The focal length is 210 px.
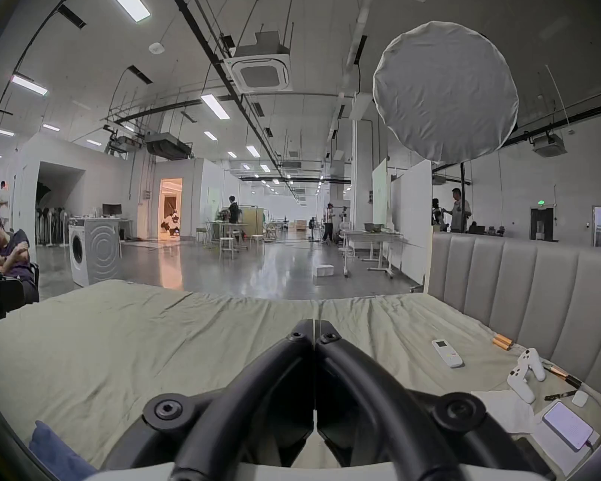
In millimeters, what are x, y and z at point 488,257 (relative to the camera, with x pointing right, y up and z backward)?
(718, -73, -597)

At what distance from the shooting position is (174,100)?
459.0cm

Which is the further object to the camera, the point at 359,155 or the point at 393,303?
the point at 359,155

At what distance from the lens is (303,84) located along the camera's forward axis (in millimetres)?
5073

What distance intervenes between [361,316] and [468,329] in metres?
0.442

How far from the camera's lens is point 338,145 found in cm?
705.9

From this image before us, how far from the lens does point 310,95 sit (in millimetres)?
5627

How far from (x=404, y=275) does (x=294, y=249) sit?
3.332 metres

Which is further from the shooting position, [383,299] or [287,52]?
[287,52]

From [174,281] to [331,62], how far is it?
583.3 centimetres

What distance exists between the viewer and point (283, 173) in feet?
24.645

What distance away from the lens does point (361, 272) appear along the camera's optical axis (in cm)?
371.2

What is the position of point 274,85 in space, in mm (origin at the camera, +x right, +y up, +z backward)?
(-509, 2719, -3069)

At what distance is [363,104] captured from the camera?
3.781 m

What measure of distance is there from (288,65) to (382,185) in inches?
112.07

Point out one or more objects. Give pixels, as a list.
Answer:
- game controller (521,372)
- padded headboard (538,294)
- phone (568,425)

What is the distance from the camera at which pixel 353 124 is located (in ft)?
19.202

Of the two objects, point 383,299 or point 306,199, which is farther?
point 306,199
